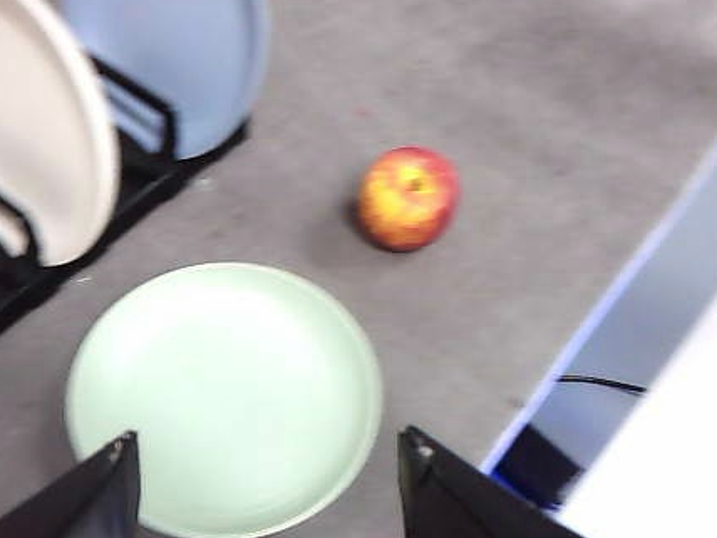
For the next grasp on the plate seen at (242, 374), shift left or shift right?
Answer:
left
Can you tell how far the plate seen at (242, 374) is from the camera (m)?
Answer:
about 0.522m
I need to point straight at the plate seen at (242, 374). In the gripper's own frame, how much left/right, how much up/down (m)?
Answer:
left by 0.021m; down by 0.159m
